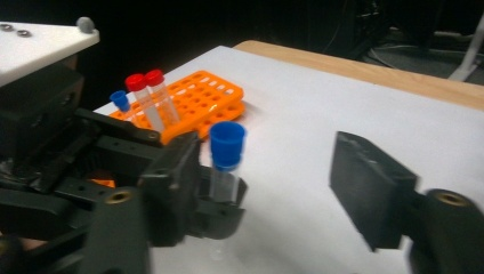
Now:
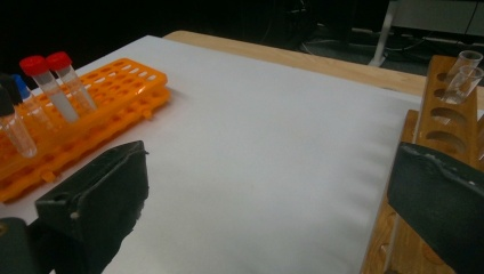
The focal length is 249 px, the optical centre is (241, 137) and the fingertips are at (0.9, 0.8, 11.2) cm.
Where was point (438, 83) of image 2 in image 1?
out of view
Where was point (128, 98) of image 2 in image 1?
[207, 112]
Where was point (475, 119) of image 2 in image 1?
out of view
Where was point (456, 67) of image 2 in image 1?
out of view
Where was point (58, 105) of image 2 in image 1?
[148, 114]
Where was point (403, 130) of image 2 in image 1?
out of view
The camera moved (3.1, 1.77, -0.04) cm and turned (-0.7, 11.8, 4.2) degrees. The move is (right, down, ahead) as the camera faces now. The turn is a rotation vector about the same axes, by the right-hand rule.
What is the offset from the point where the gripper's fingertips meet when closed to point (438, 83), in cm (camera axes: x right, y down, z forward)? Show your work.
Match in image 1: out of view, so can't triangulate
Depth by eye ≈ 21.5 cm
Right of the camera ≈ 17.3 cm
Down from the camera ≈ -4.7 cm
From the fingertips = (right, down, depth) - fingertips = (17.3, -4.7, 21.5) - (0.9, 0.8, 11.2) = (16.4, -5.5, 10.3) cm
If I closed now, would that point be between the fingertips? no
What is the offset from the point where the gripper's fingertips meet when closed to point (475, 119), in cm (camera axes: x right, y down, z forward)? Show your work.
Match in image 1: out of view, so can't triangulate
Depth by eye ≈ 18.2 cm
Right of the camera ≈ 17.3 cm
Down from the camera ≈ -1.3 cm
From the fingertips = (right, down, depth) - fingertips = (17.3, -1.3, 18.2) - (0.9, 0.8, 11.2) = (16.4, -2.1, 7.0) cm
If I closed now, would that point be between the fingertips? no
